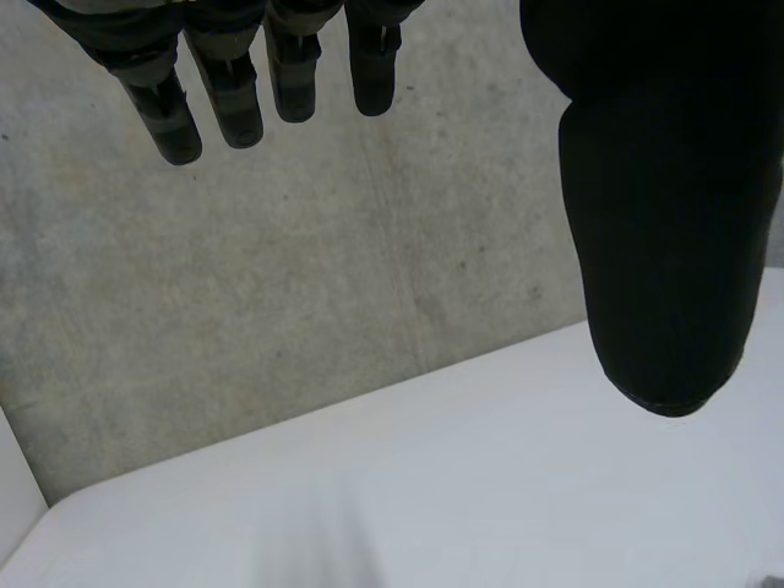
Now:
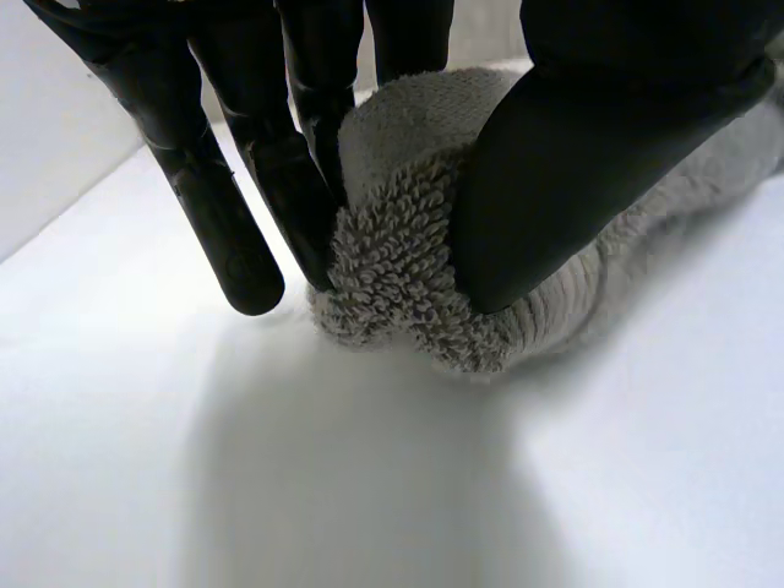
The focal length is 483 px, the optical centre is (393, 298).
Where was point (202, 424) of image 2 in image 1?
out of view
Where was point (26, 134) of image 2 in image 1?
out of view
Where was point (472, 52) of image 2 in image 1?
[386, 371]
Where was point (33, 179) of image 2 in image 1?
out of view
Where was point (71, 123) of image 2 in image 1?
out of view
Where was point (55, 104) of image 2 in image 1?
out of view
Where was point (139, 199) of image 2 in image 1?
out of view
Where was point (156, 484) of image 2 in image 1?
out of view
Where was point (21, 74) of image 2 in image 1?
out of view
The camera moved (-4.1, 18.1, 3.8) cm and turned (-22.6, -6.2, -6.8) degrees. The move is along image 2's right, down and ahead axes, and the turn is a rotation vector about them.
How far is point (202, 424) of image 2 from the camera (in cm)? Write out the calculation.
Same point in image 1: out of view, so can't triangulate
Depth by eye ~ 22.8 cm
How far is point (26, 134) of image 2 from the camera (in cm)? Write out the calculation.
Same point in image 1: out of view, so can't triangulate
Depth by eye ~ 47.5 cm
